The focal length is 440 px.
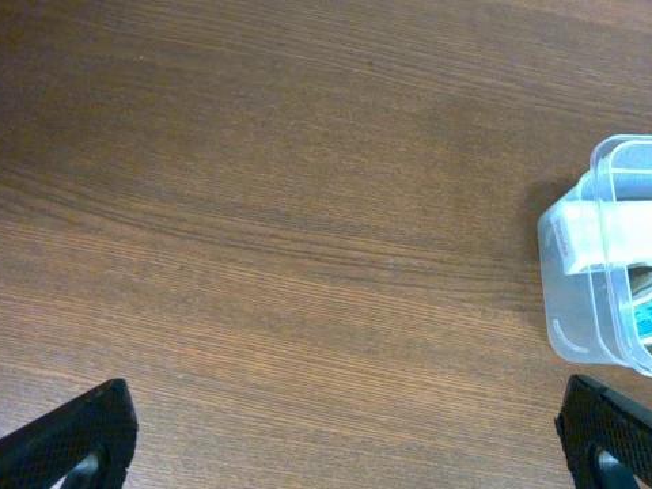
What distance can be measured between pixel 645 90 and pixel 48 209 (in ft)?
1.605

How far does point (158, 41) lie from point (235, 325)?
24.4 cm

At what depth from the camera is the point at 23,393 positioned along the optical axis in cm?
29.1

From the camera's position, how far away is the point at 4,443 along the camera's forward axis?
0.227 ft

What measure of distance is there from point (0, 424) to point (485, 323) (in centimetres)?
32.2

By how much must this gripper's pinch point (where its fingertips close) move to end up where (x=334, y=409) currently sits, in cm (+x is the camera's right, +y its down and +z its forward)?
(0.2, 7.4, 19.3)

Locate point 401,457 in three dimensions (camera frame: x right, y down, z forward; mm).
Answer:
(49, 137, 281)

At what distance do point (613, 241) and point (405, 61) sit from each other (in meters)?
0.227

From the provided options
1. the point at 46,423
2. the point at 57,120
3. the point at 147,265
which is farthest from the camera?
the point at 57,120

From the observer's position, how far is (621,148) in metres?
0.237

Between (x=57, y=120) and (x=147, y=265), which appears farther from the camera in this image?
(x=57, y=120)

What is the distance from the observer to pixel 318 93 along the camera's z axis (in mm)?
358

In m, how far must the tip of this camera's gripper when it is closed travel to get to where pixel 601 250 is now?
0.194

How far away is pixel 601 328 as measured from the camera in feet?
0.745

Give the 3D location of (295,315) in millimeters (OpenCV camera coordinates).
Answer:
(-21, 49, 306)

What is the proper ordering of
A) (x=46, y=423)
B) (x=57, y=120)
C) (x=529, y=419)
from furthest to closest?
(x=57, y=120) → (x=529, y=419) → (x=46, y=423)

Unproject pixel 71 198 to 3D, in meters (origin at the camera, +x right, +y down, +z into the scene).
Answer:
(-0.184, -0.033, 0.329)

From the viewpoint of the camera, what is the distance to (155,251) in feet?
1.043

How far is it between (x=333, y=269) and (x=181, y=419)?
13.9 cm

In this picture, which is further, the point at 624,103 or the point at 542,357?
the point at 624,103

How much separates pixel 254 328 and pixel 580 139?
0.298 meters

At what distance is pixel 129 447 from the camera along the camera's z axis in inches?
3.77

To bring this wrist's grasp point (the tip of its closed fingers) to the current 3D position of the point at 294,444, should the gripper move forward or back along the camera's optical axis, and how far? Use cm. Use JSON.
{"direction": "forward", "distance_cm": 18.7}

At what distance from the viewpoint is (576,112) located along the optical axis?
14.00 inches

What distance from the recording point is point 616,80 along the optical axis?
365mm

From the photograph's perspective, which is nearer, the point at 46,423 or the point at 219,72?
the point at 46,423

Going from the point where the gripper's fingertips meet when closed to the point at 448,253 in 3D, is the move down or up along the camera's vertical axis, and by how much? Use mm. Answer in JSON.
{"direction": "up", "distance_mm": 27}
